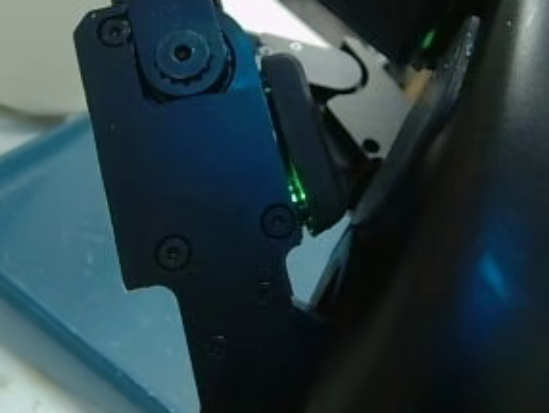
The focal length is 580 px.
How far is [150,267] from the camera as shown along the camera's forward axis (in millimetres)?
79

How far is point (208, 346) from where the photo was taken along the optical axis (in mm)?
79

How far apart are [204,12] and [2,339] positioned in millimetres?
161

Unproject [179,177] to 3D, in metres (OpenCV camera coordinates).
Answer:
(-0.012, -0.004, 0.077)

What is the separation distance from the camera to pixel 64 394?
20.0 cm

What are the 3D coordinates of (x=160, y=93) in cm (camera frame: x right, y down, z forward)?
(-1.5, -1.5, 7.6)

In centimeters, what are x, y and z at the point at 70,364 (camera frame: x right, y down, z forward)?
(-6.7, 5.1, 20.8)

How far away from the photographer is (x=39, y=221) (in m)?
0.236

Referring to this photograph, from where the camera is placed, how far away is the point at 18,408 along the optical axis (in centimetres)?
19.0

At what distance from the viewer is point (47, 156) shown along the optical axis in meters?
0.258

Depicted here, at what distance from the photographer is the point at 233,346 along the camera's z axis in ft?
0.259

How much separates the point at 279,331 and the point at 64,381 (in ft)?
0.484

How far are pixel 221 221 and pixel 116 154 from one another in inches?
0.64

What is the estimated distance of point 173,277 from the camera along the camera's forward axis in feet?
0.258

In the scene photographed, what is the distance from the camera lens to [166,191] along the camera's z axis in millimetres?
77
